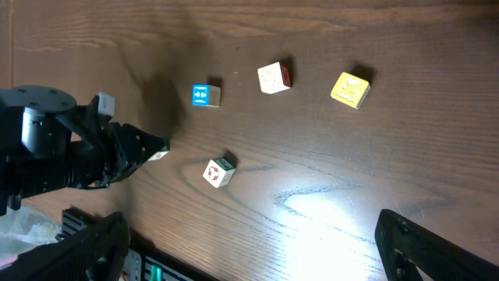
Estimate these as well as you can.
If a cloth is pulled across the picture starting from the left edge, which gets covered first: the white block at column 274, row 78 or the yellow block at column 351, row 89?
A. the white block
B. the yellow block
A.
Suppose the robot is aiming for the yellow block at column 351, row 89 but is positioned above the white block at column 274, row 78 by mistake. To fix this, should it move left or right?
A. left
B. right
B.
